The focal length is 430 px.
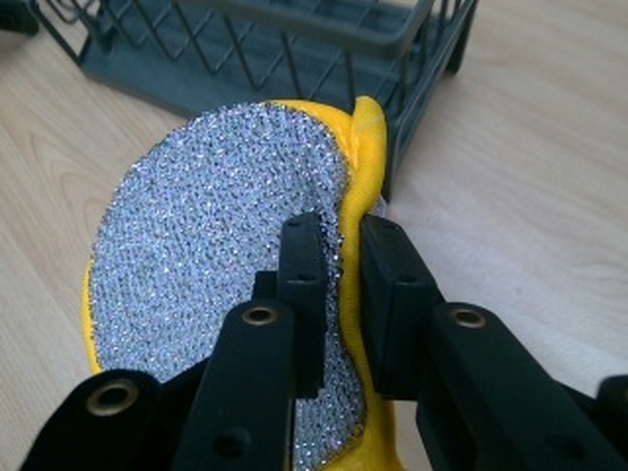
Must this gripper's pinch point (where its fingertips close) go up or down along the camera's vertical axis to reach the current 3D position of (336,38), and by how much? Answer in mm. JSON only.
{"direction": "up", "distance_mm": 71}

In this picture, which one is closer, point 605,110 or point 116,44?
point 605,110

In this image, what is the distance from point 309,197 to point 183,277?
0.046 m

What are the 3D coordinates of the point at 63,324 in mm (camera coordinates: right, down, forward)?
(-135, 48, 225)

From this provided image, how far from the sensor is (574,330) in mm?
186

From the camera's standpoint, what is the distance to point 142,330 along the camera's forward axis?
0.419 feet

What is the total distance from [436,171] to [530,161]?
0.153 feet

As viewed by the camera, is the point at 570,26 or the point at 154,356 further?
the point at 570,26

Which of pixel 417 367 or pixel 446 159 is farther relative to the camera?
pixel 446 159

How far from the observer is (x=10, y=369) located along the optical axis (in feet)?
0.722

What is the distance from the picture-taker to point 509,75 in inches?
9.45

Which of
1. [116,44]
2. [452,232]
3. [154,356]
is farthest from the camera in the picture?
[116,44]

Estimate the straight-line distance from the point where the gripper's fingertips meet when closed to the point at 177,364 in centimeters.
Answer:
5.3

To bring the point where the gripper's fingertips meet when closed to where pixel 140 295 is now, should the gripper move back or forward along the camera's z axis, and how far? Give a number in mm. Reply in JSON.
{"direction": "forward", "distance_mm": 19}

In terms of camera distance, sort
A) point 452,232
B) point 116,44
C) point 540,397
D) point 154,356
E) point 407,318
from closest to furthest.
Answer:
point 540,397, point 407,318, point 154,356, point 452,232, point 116,44

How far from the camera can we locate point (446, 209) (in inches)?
8.47

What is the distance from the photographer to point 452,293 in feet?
0.654

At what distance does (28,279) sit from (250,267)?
0.627 feet

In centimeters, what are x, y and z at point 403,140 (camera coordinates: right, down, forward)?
(4.2, -4.5, 20.2)

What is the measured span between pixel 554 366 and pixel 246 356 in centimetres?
16.9

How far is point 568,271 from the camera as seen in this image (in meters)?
0.196

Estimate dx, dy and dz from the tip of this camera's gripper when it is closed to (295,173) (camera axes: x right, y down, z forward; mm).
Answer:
(-11, -24, 5)

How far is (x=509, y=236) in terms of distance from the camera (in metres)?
0.206

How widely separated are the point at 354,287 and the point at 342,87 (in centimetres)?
15.9

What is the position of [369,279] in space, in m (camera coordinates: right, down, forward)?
(0.012, 0.009, 0.091)

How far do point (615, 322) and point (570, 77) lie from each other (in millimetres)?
133

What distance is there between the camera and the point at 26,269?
24.2 cm
